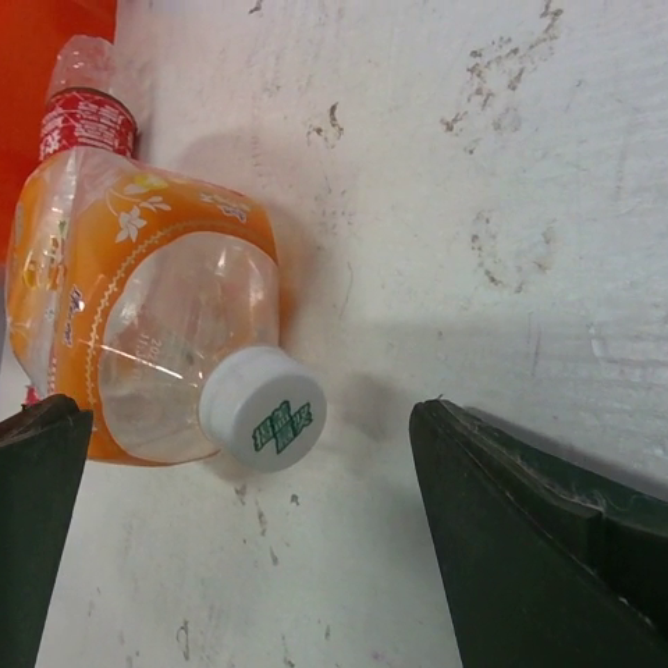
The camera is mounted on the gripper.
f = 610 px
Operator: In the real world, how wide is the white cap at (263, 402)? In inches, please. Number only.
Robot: 1.3
